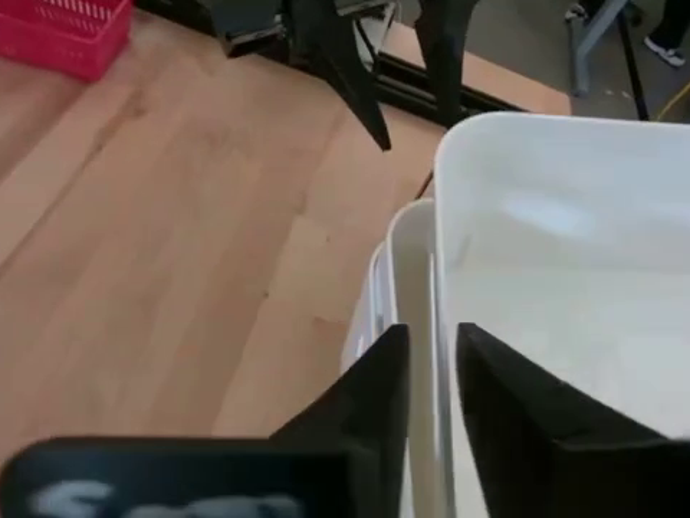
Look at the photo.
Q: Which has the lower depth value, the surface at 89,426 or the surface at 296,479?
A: The surface at 296,479
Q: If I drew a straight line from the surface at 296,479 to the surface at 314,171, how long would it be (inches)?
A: Roughly 18.7 inches
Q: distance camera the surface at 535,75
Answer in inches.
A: Roughly 93.5 inches
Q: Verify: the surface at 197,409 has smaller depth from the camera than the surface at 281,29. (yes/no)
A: No
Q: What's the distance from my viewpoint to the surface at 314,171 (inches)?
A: Roughly 19.6 inches
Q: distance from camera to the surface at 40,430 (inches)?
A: Roughly 12.7 inches
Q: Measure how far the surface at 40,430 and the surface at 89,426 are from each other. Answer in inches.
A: Roughly 1.1 inches
